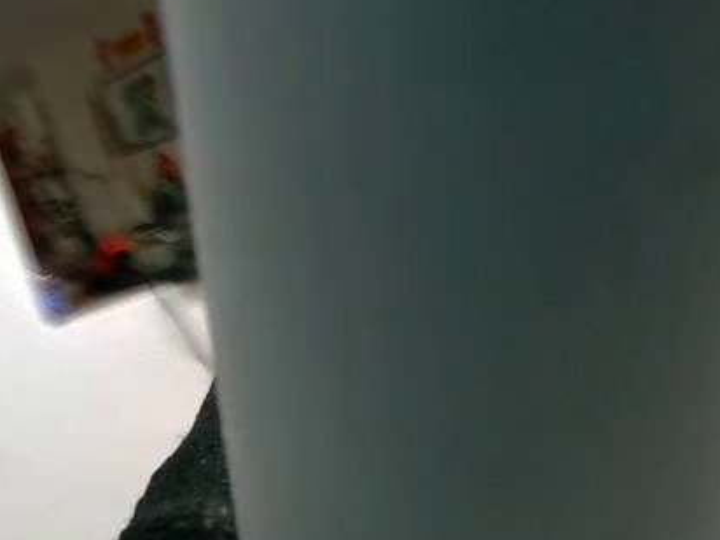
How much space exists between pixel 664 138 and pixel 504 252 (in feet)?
0.04

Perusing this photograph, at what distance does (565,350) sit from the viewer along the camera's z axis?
0.156 feet

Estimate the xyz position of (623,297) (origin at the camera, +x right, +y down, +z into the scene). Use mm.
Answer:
(17, 2, 46)

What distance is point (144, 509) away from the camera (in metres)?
0.07

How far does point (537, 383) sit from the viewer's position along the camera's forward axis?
0.159 feet

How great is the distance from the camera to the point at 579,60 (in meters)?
0.04

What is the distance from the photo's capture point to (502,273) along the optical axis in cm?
4.6

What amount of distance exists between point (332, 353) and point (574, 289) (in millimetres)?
18

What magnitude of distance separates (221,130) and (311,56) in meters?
0.01

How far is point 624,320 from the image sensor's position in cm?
4.7

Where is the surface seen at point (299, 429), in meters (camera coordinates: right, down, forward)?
(-0.005, 0.013, 0.057)

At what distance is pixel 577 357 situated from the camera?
0.156ft

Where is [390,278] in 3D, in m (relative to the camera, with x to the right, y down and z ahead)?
(0.002, 0.001, 0.048)

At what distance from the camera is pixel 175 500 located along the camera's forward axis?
0.07m

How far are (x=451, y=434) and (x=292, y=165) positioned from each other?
0.073 ft

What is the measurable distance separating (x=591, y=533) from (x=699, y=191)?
2.7 cm

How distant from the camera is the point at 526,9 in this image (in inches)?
1.58
